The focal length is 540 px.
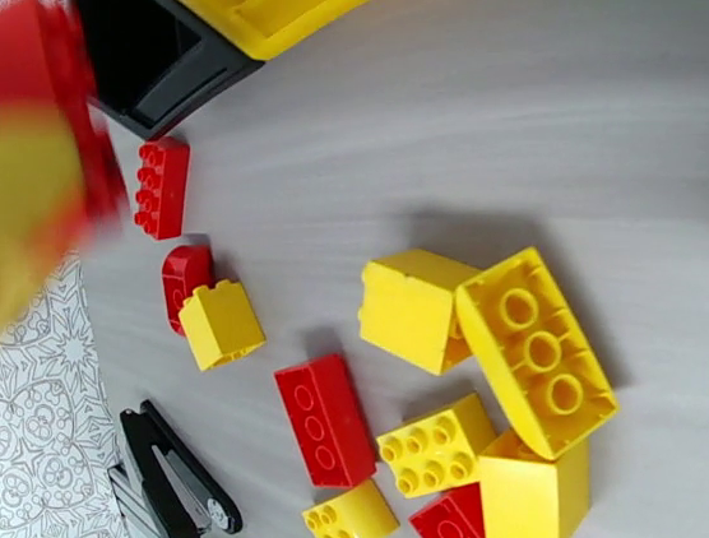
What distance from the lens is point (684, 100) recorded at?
13.7cm

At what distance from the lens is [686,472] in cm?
15.2

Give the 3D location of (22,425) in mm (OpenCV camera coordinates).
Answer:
(-415, 182, 548)

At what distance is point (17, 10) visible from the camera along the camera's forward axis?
0.064 m

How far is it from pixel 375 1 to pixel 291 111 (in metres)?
0.073

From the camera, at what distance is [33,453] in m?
0.556

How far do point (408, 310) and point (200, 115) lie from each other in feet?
0.666

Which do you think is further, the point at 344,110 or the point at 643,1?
the point at 344,110

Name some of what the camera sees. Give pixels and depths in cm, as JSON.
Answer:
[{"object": "black bin", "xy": [130, 45], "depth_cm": 28.7}, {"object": "loose yellow legos", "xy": [520, 386], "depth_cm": 17.1}]

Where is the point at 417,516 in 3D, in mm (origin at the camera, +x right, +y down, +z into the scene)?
(28, 107, 216)

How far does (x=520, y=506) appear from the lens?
0.553ft

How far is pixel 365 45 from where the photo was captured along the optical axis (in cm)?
21.9

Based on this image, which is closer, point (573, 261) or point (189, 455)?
point (573, 261)

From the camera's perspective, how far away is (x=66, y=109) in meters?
0.067

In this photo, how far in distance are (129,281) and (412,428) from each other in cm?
31.6

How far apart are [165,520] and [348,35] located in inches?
13.70

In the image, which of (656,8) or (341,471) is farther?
(341,471)

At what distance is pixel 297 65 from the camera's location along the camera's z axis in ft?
0.822
